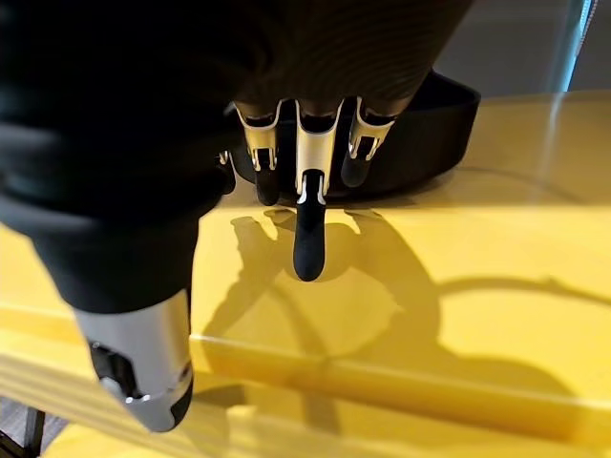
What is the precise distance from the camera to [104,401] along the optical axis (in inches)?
4.41

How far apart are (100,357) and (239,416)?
0.136 feet

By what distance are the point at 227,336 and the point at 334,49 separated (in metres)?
0.09

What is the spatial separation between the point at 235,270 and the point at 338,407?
70mm

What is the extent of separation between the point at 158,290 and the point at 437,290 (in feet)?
0.31

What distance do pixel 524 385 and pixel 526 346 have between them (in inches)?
0.53

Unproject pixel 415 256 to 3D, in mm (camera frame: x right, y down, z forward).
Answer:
(53, 5, 128)

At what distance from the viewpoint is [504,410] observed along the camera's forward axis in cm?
7.6

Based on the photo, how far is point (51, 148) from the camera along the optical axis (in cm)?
4.2

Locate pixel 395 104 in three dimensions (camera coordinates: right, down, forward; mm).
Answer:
(32, -43, 93)

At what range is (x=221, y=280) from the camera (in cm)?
12.8

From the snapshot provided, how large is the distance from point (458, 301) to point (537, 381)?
0.104 feet

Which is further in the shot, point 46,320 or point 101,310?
point 46,320

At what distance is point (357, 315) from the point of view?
0.10 meters

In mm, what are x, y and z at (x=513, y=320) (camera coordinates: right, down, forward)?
(69, 24, 94)

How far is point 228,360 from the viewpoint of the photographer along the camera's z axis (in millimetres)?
98

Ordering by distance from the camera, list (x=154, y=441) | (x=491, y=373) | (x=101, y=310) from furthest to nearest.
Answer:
(x=154, y=441) > (x=491, y=373) > (x=101, y=310)

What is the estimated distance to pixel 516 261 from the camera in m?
0.12

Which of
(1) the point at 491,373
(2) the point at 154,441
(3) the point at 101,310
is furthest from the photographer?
(2) the point at 154,441

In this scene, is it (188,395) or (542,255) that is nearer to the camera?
(188,395)

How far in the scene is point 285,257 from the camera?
0.14 m

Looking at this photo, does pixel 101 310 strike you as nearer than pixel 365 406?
Yes

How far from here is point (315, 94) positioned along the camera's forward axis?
0.253 feet
